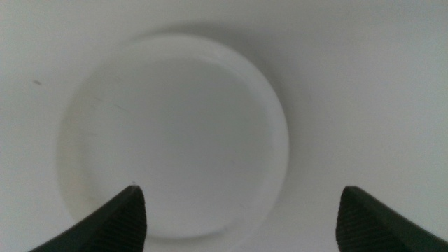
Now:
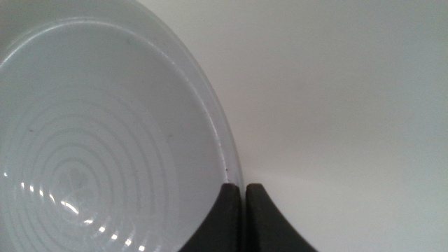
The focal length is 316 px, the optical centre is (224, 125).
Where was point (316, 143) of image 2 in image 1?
out of view
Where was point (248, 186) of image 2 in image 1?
on the gripper
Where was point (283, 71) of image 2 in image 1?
out of view
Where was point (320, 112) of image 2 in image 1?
out of view
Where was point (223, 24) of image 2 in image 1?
out of view
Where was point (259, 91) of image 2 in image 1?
out of view
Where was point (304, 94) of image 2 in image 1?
out of view
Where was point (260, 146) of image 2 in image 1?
out of view
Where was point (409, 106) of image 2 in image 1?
out of view
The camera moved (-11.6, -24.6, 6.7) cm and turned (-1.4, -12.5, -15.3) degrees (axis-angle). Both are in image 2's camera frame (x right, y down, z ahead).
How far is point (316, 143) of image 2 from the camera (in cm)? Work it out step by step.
Same point in image 1: out of view, so can't triangulate
Estimated depth ~ 25.6 cm
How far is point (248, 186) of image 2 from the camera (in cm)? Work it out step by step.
Same point in image 1: it moves with the camera, so can't triangulate
Estimated depth ~ 11.5 cm
